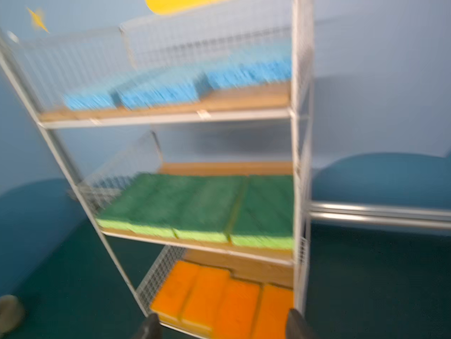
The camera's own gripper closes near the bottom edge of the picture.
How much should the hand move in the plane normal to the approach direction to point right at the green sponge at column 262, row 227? Right by 2.0 in, then down by 2.6 in.
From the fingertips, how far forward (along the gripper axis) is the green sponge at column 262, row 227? About 6.5 in.
